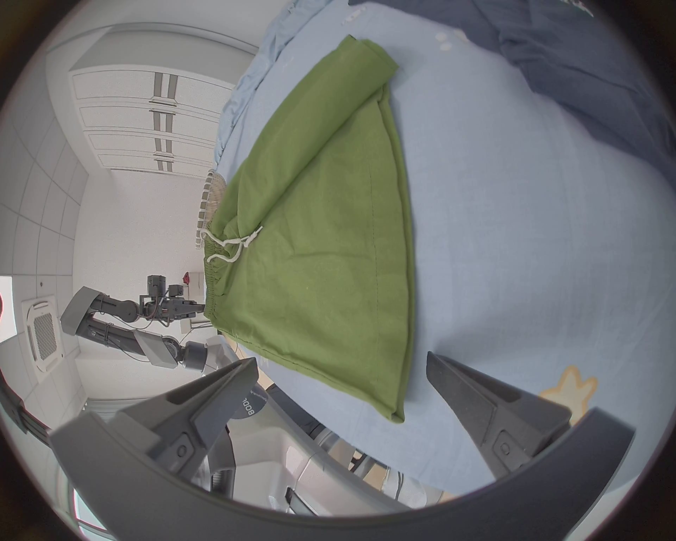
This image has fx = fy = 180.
Figure out whether point (366, 435) or point (481, 190) is nearer the camera.
Answer: point (481, 190)
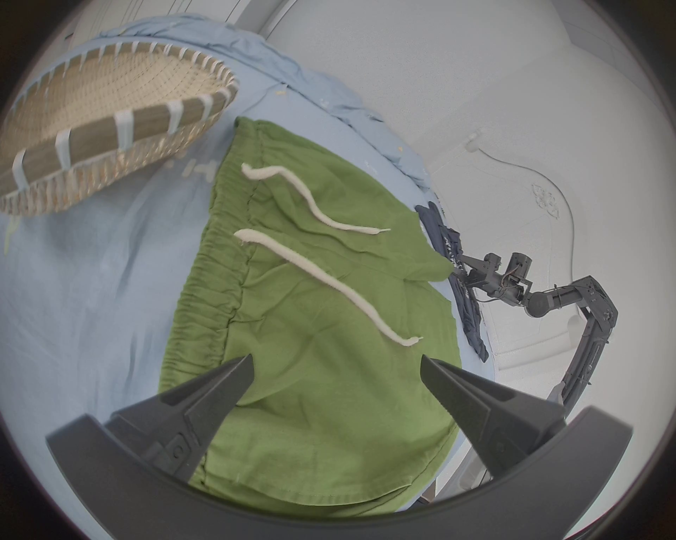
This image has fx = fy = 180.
Figure out whether point (219, 187) or point (412, 361) is nearer the camera.
Answer: point (219, 187)
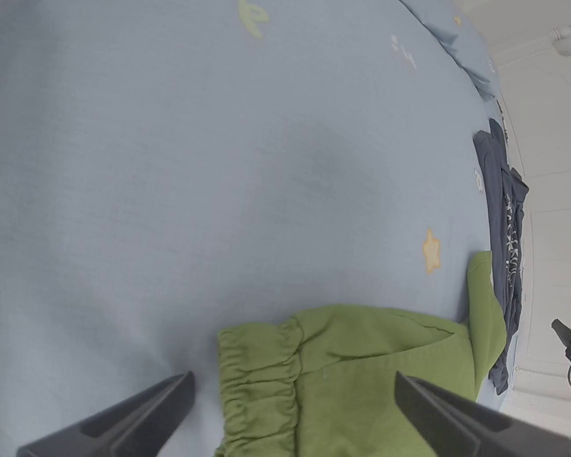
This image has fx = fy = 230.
Figure out whether point (472, 113) or point (356, 357) is nearer the camera.
Answer: point (356, 357)
